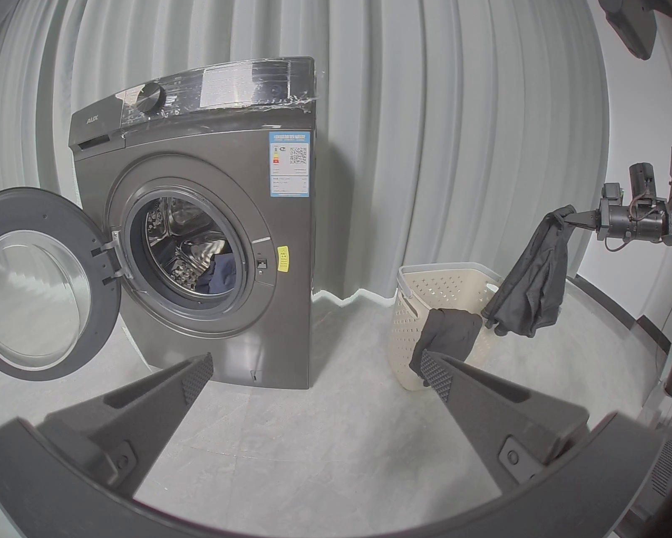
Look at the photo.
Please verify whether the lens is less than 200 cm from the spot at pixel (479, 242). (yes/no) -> yes
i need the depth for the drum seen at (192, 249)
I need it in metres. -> 0.718 m
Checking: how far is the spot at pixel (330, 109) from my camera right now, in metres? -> 0.735 m
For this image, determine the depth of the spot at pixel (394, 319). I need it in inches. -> 29.1 in
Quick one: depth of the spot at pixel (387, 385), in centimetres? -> 70.2 cm
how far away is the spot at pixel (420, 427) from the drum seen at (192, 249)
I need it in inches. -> 38.9 in
